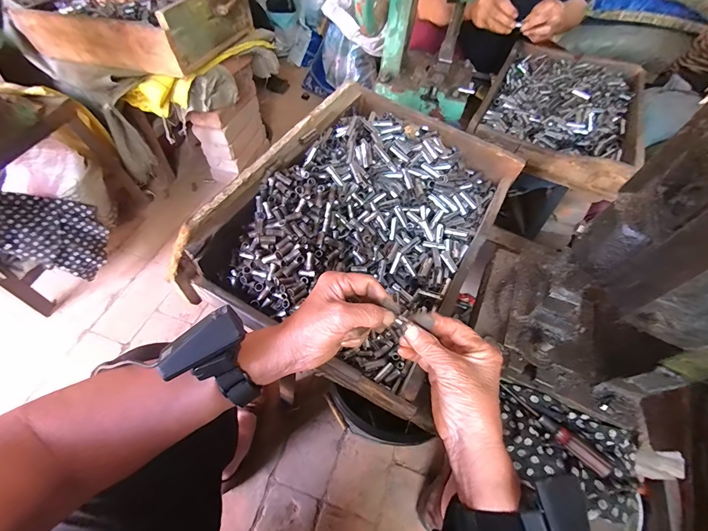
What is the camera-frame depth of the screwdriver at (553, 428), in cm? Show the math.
Opposite edges: (501, 385), (612, 474)
Actual size across the view ~ 18.7 cm
Size in the image = sqrt((612 - 501)**2 + (474 - 385)**2) = 142 px
Focal length ~ 320 px
Depth = focal length * actual size / size in the image = 320 * 18.7 / 142 = 42.1 cm
